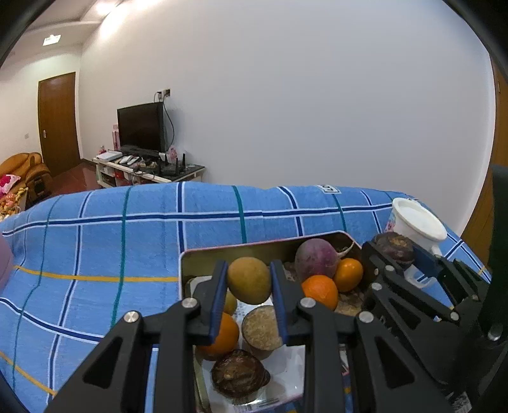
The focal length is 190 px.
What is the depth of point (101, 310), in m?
0.143
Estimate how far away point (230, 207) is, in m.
0.244
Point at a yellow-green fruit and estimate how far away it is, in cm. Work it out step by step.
Pixel: (249, 280)
Opposite edges: (249, 256), (249, 304)
Apparent size = 304 − 256 = 48 px
True size ≈ 2.7 cm
Depth = focal length × true size / apparent size = 190 × 2.7 / 48 = 10.7 cm
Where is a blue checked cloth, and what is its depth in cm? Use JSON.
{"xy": [95, 229], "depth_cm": 19.8}
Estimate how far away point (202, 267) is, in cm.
19.5
